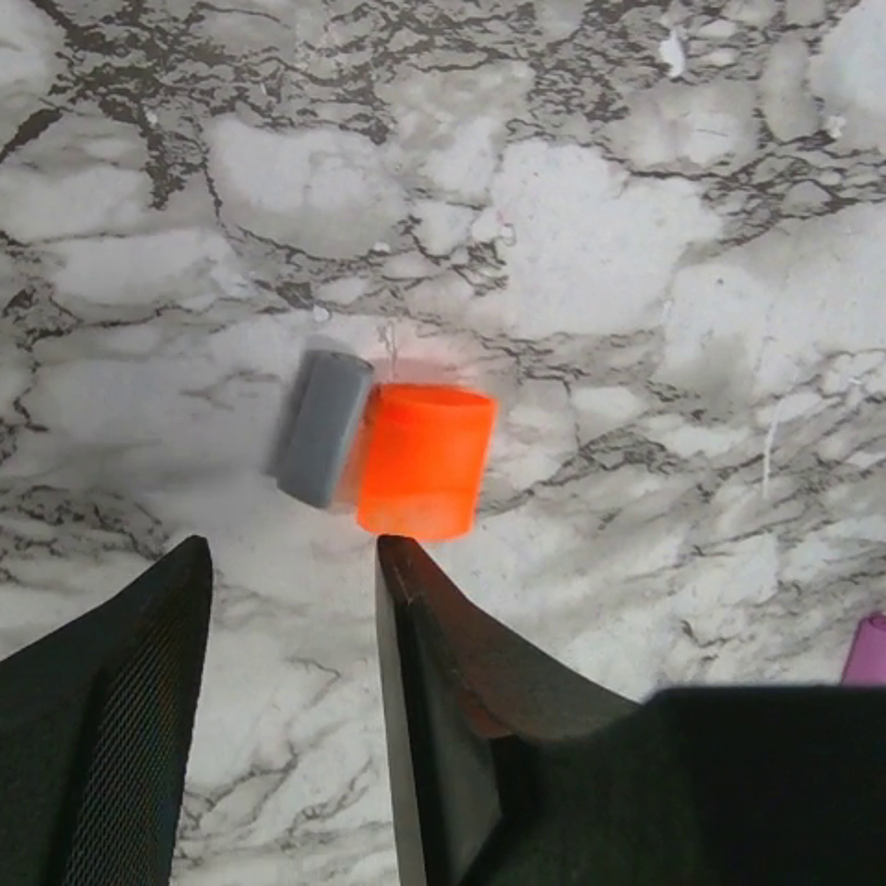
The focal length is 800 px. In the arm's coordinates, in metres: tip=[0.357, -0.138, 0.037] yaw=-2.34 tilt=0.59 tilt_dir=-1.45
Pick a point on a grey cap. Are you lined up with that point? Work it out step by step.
Grey cap: pixel (338, 383)
Spot straight below the gripper: (252, 496)
Error right in the image ~ 0.017 m
Error up in the image ~ 0.025 m
Image right, in the arm's axes = (cos(yaw), sin(yaw)) = (cos(-2.34), sin(-2.34)) = (-0.696, -0.718)
Image up, in the arm's axes = (-sin(yaw), cos(yaw)) = (0.718, -0.696)
Move = error right * image right + error up * image up = 0.017 * (-0.696, -0.718) + 0.025 * (0.718, -0.696) = (0.006, -0.030) m
New position = tip + move = (0.357, -0.138) + (0.006, -0.030) = (0.363, -0.168) m
Distance to move = sqrt(0.006**2 + (-0.030)**2) = 0.031 m
Lined up (within 0.02 m)? 0.031 >= 0.02, so no
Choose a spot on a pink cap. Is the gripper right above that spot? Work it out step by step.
Pink cap: pixel (870, 659)
Spot straight below the gripper: (252, 496)
Error right in the image ~ 0.230 m
Error up in the image ~ -0.111 m
Image right, in the arm's axes = (cos(yaw), sin(yaw)) = (cos(-2.34), sin(-2.34)) = (-0.696, -0.718)
Image up, in the arm's axes = (-sin(yaw), cos(yaw)) = (0.718, -0.696)
Move = error right * image right + error up * image up = 0.230 * (-0.696, -0.718) + (-0.111) * (0.718, -0.696) = (-0.240, -0.088) m
New position = tip + move = (0.357, -0.138) + (-0.240, -0.088) = (0.117, -0.226) m
Distance to move = sqrt((-0.240)**2 + (-0.088)**2) = 0.256 m
Lined up (within 0.02 m)? 0.256 >= 0.02, so no
